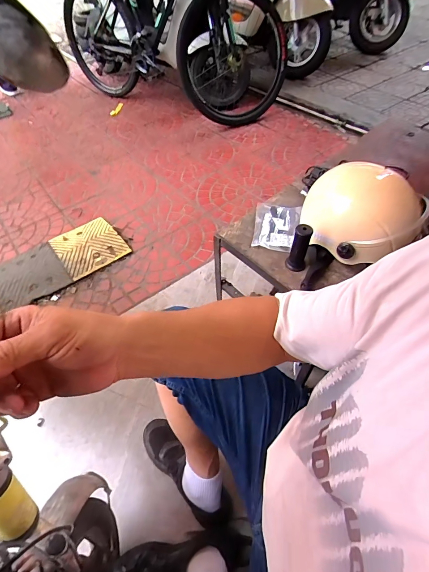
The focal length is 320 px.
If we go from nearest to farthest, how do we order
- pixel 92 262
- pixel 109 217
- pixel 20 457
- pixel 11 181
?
1. pixel 20 457
2. pixel 92 262
3. pixel 109 217
4. pixel 11 181

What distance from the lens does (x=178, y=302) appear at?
1113 millimetres

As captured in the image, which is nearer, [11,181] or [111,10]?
[11,181]

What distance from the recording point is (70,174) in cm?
175.7

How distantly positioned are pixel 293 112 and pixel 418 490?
219.6 cm

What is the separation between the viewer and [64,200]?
1575mm

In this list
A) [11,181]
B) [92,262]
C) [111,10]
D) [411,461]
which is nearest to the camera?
[411,461]

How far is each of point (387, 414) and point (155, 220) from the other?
1264 millimetres

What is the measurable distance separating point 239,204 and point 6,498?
4.179ft

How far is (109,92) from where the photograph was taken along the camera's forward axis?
7.860 feet

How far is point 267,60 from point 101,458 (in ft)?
8.659

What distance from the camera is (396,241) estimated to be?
0.634 meters

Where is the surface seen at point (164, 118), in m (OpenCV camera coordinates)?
(-0.320, -1.075, 2.073)

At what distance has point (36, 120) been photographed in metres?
2.229

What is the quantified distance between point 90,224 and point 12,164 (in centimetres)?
77.7

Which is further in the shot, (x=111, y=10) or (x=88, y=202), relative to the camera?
(x=111, y=10)

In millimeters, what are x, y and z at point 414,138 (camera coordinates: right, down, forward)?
(651, -481, 1050)

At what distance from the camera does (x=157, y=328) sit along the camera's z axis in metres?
0.327

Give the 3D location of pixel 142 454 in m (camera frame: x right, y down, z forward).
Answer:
(-0.191, 0.446, 0.853)

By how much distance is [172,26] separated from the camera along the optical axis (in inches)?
77.90

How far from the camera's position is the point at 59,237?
1.328 metres

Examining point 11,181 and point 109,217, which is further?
point 11,181

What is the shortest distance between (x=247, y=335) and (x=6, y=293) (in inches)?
42.47
